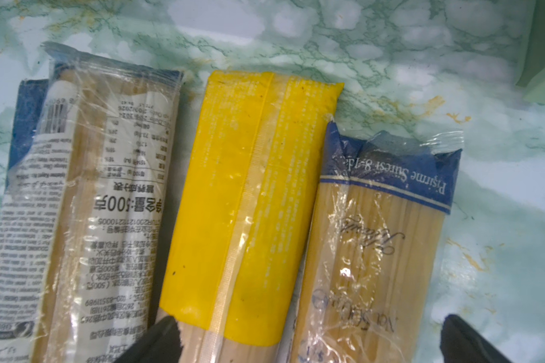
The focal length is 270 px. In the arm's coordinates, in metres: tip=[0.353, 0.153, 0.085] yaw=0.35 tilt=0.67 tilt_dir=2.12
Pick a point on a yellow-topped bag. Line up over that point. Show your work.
Yellow-topped bag: pixel (265, 116)
Where the gripper would land: (319, 298)
Offset right in the image ≈ -0.031 m
Offset up in the image ≈ 0.095 m
Image right, in the arm's axes = (cos(yaw), sin(yaw)) = (cos(0.35), sin(0.35)) = (0.939, 0.343)
Image up, in the arm's axes = (-sin(yaw), cos(yaw)) = (-0.343, 0.939)
Move = offset right · image right + offset up · image up = -0.031 · (0.939, 0.343) + 0.095 · (-0.343, 0.939) = (-0.062, 0.079) m
New position = tip + move = (0.353, 0.153) + (-0.062, 0.079) = (0.291, 0.232) m
Length of the move = √((-0.062)² + 0.079²) = 0.100 m
Lined up before moving (within 0.02 m)? 0.100 ≥ 0.02, so no
